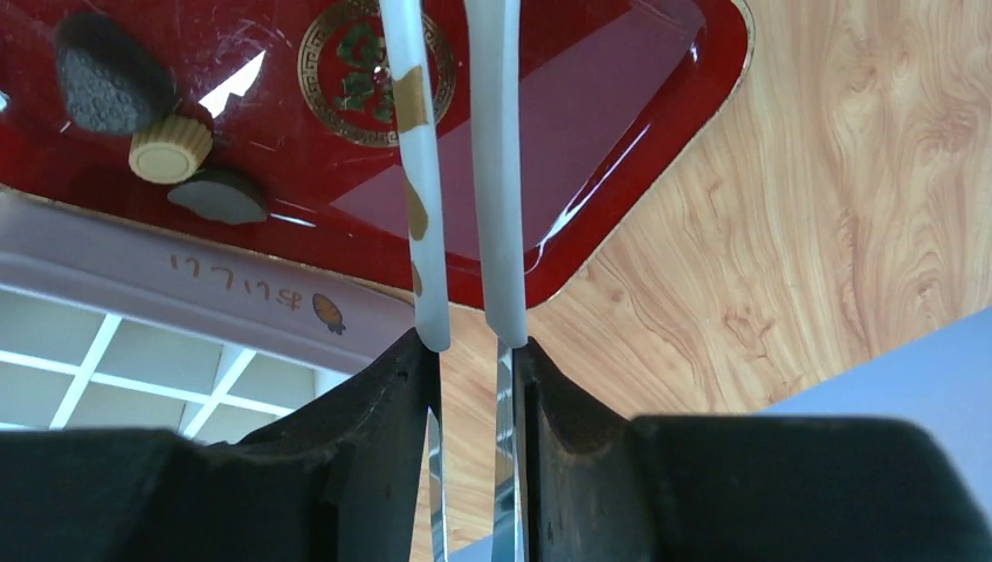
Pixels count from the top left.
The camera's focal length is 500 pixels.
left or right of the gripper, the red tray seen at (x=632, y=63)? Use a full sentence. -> To bring the tool in line with the red tray seen at (x=632, y=63), nudge it right.
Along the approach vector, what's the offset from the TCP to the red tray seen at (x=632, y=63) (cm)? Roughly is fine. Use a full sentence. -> The forward distance from the fingertips along the approach axis to the red tray seen at (x=632, y=63) is 11 cm.
